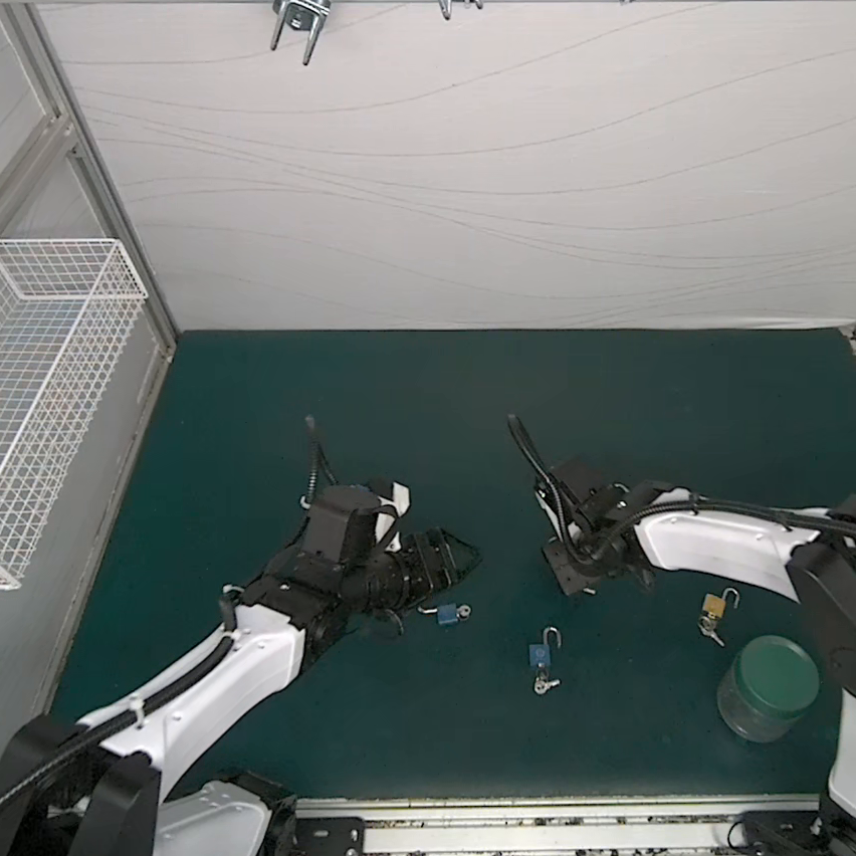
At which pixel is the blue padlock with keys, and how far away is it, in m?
(540, 655), 0.883 m
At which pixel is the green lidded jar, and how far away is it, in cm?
(773, 678), 76.9 cm
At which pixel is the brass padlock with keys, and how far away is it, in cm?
(714, 606), 92.6 cm
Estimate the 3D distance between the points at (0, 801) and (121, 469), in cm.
78.7
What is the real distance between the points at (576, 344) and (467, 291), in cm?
20.6
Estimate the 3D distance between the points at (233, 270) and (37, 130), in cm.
32.4
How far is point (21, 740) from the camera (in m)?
0.433
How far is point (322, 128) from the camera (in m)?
0.982
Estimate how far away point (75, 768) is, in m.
0.453
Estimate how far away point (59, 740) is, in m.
0.433
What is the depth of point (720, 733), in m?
0.838
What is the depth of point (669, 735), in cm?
83.6
